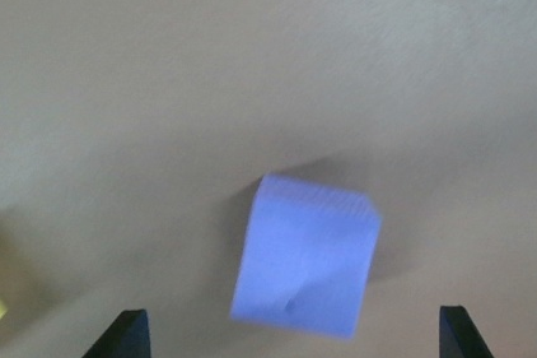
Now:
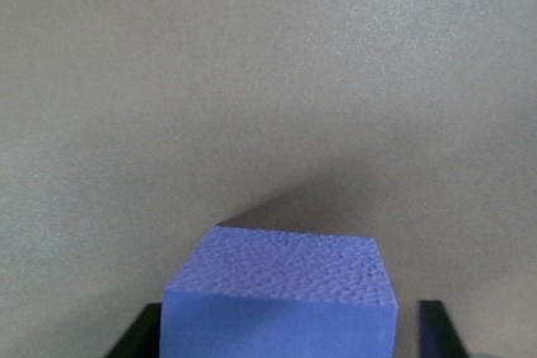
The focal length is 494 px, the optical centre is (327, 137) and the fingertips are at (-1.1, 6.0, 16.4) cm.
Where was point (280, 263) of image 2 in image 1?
[312, 197]
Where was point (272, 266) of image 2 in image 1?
[308, 197]
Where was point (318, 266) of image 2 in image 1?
[333, 201]
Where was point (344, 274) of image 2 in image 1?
[349, 206]
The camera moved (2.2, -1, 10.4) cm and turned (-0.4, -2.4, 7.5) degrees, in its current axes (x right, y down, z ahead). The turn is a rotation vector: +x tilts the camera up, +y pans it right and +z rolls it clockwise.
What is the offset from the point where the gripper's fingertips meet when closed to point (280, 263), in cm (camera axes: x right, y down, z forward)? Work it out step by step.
Match in image 1: (312, 197)
Lens distortion: small
Corrected for the turn = (312, 197) rotated by (0.4, 2.4, -7.5) degrees = (340, 194)
Shift in y = 194 - 263 = -69 px
Pixels from centre = 194 - 137 = 57 px
Depth = (focal length × move down - pixels from centre × move ahead) / shift = (494 × (-1) - 57 × 10.4) / (-69) = (-494 - 592.8) / (-69) = -1086.8 / (-69) = 15.8 cm
Right of the camera = (x - centre x) × depth / focal length = (280 - 327) × 15.8 / 494 = -1.5 cm
Down from the camera = (y - centre y) × depth / focal length = (263 - 137) × 15.8 / 494 = 4.0 cm
From the fingertips = (right, down, depth) - fingertips = (-1.5, 4.0, 15.8) - (-1.1, 6.0, 16.4) = (-0.4, -2.0, -0.6) cm
Would closing now pinch that exact spot? no
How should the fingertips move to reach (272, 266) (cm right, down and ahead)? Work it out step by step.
Match in image 1: (308, 197)
Lens distortion: small
Corrected for the turn = (308, 197) rotated by (0.4, 2.4, -7.5) degrees = (336, 194)
Shift in y = 194 - 266 = -72 px
Pixels from centre = 194 - 137 = 57 px
Depth = (focal length × move down - pixels from centre × move ahead) / shift = (494 × (-1) - 57 × 10.4) / (-72) = (-494 - 592.8) / (-72) = -1086.8 / (-72) = 15.1 cm
Right of the camera = (x - centre x) × depth / focal length = (272 - 327) × 15.1 / 494 = -1.7 cm
Down from the camera = (y - centre y) × depth / focal length = (266 - 137) × 15.1 / 494 = 3.9 cm
From the fingertips = (right, down, depth) - fingertips = (-1.7, 3.9, 15.1) - (-1.1, 6.0, 16.4) = (-0.6, -2.1, -1.3) cm
Would closing now pinch that exact spot? no
